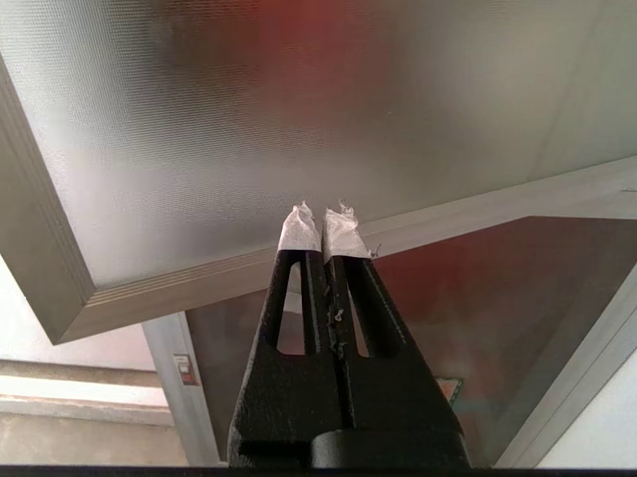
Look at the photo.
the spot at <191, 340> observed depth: 63 centimetres.
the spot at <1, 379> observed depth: 106 centimetres.
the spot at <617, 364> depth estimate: 62 centimetres.
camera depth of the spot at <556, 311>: 57 centimetres.
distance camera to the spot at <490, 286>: 55 centimetres.
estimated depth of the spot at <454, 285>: 55 centimetres.
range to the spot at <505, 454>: 82 centimetres.
